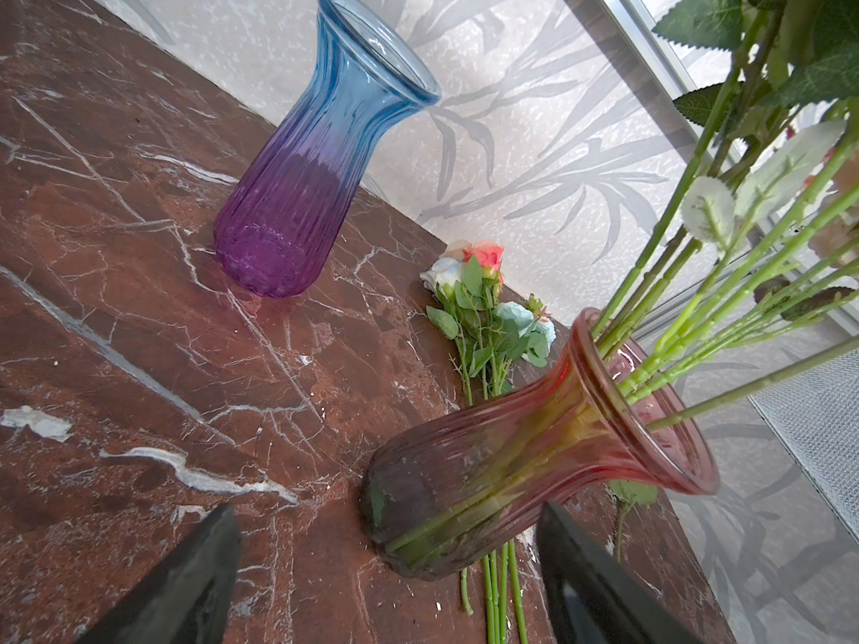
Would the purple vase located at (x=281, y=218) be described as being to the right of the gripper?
No.
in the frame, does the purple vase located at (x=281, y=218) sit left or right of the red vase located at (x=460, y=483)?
Left.
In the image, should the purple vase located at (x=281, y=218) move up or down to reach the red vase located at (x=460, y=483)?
Down.
